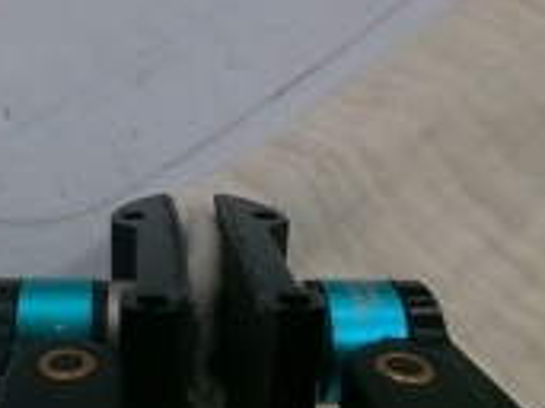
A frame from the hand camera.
Q: For this image, determine the depth of pixel (262, 148). Report lengths in cm.
A: around 12.7 cm
Q: Depth-wise, which is further back, pixel (234, 71) or pixel (170, 313)?
A: pixel (234, 71)
Q: whats closer to the camera pixel (183, 100) or pixel (371, 253)
A: pixel (371, 253)
Q: Estimate how far from the lens pixel (505, 368) is. Report lengths in cm.
A: around 12.6 cm
Q: Work out how far pixel (36, 262) is from the camera's viewpoint. Report lengths in cm.
A: around 11.5 cm
